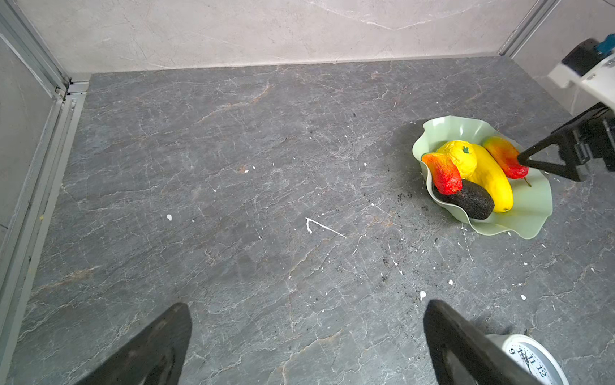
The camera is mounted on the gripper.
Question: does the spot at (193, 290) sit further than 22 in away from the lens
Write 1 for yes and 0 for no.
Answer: 0

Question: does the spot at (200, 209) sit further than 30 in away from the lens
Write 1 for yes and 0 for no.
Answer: 0

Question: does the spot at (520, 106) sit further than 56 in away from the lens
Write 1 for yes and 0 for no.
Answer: 0

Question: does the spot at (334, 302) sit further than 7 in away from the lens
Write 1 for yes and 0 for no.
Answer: 1

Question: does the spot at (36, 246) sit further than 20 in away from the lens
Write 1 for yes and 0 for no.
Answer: 0

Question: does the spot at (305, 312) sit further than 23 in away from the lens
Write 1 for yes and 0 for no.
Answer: 0

